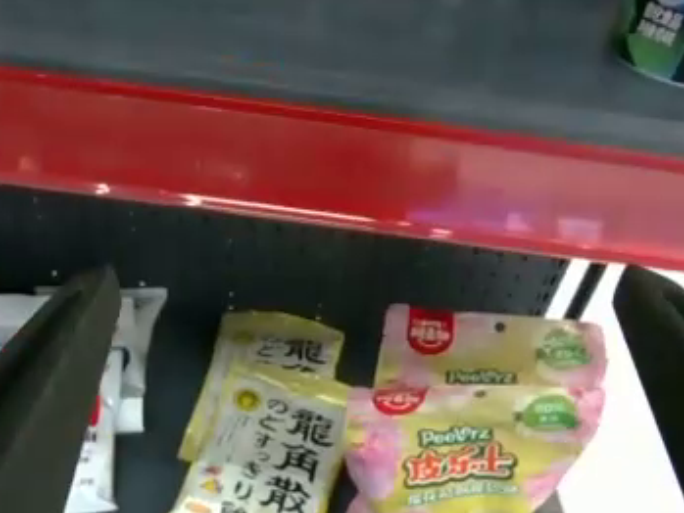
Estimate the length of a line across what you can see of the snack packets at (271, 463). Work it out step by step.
Actual size ≈ 11.9 cm
Edges: (207, 444), (332, 483)
Size in pixels = sqrt((332 - 207)^2 + (483 - 444)^2) = 131 px
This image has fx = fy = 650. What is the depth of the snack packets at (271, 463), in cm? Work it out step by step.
Depth = focal length * actual size / size in pixels = 650 * 11.9 / 131 = 59.0 cm
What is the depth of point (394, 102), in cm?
22.8
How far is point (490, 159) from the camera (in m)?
0.23
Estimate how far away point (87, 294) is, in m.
0.11
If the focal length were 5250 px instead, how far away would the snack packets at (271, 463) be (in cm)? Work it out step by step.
Depth = focal length * actual size / size in pixels = 5250 * 11.9 / 131 = 476.9 cm
